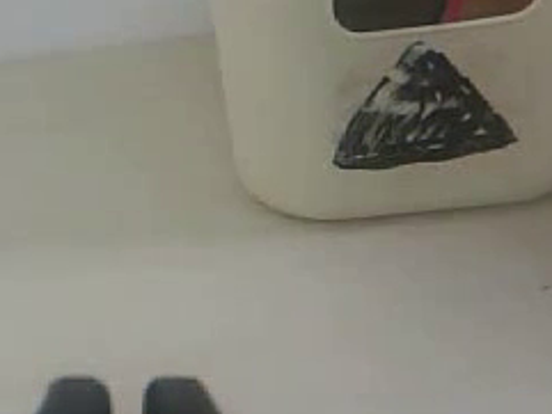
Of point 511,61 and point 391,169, point 391,169 is lower.
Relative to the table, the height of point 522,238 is 0 mm.
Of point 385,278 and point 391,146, point 391,146 is higher.
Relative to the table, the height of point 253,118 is 52 mm.
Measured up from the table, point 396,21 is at 95 mm.
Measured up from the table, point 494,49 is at 81 mm.
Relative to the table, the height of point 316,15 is 103 mm.
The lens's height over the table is 269 mm.
